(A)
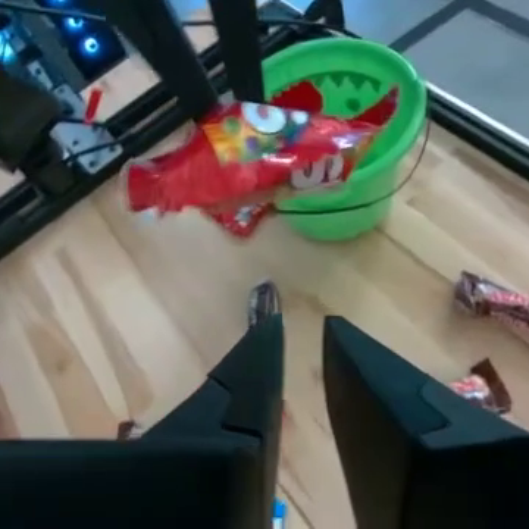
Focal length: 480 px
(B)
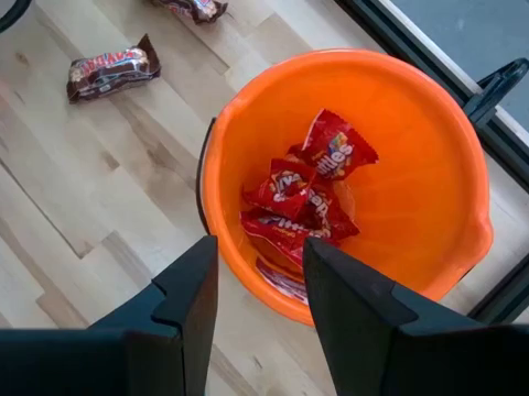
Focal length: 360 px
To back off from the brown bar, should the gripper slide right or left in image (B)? Right.
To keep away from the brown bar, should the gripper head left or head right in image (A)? Left.
